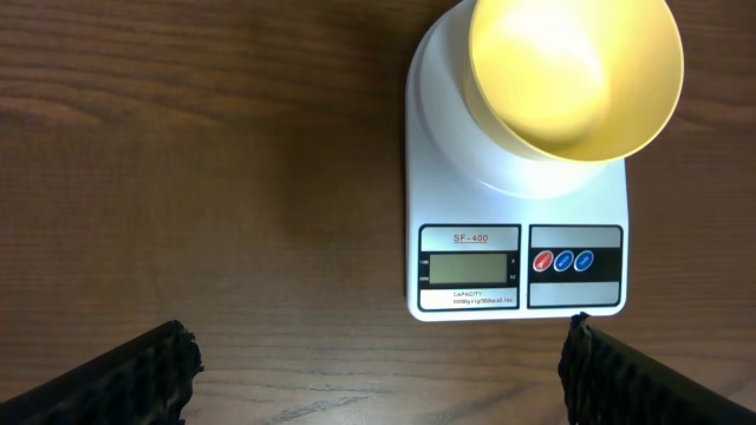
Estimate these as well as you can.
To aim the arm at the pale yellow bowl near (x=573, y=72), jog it 0.122 m to the right and 0.046 m up.
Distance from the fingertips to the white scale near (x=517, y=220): 0.180 m.
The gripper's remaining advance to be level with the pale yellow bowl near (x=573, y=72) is 0.185 m.
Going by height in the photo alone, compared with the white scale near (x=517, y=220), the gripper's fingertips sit lower.
